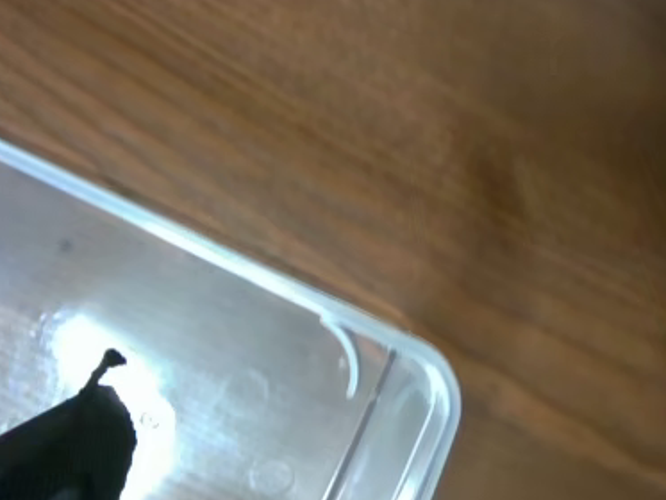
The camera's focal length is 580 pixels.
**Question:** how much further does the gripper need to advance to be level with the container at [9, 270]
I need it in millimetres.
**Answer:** 147

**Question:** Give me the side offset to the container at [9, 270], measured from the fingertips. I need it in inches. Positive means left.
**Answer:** 6.8

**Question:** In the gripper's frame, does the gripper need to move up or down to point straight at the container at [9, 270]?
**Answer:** down

